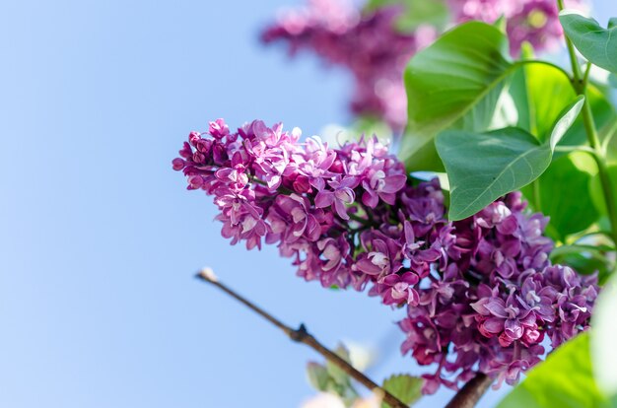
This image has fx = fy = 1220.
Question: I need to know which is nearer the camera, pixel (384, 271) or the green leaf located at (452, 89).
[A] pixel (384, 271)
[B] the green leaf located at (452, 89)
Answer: A

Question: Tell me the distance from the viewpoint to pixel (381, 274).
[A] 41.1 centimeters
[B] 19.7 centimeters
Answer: A

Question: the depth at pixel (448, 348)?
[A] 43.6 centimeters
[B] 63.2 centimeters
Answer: A

